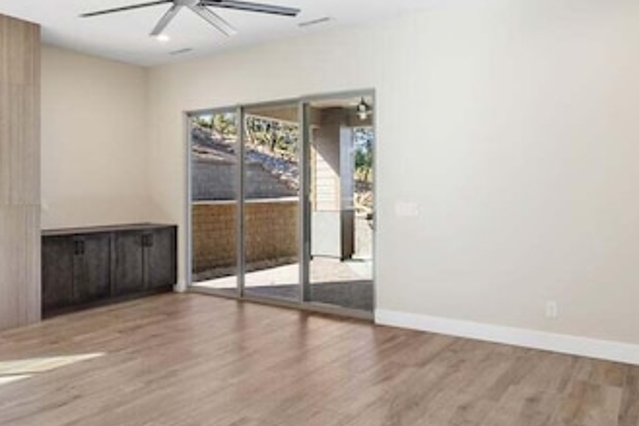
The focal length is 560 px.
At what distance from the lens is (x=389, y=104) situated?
5757mm

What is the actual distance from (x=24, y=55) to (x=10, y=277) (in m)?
2.19

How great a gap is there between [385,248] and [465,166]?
1066mm

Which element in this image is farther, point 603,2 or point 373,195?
point 373,195

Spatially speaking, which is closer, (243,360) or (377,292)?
(243,360)

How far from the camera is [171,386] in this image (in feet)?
12.1

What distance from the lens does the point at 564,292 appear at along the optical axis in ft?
16.8

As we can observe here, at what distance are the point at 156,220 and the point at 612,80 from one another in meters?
5.10

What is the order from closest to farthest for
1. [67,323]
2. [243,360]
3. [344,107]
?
[243,360] < [67,323] < [344,107]

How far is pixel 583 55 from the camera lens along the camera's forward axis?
501 centimetres

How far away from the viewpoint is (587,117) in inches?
197

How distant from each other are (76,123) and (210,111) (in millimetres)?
1679

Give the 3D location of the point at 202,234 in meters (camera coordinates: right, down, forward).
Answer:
(-1.56, 0.28, 7.17)

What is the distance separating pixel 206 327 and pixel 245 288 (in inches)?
60.2

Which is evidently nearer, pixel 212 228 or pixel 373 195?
pixel 373 195

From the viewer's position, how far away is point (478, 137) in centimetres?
540

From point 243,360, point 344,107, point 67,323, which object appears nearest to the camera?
point 243,360

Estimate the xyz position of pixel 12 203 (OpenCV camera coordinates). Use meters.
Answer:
(-2.96, -0.09, 4.89)

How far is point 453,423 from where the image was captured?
346 cm

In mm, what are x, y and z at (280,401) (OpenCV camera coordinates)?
(-267, 1179, 3545)

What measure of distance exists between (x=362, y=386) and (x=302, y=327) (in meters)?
1.63

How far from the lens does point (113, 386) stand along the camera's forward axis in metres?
3.59

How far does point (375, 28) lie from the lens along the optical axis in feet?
19.0
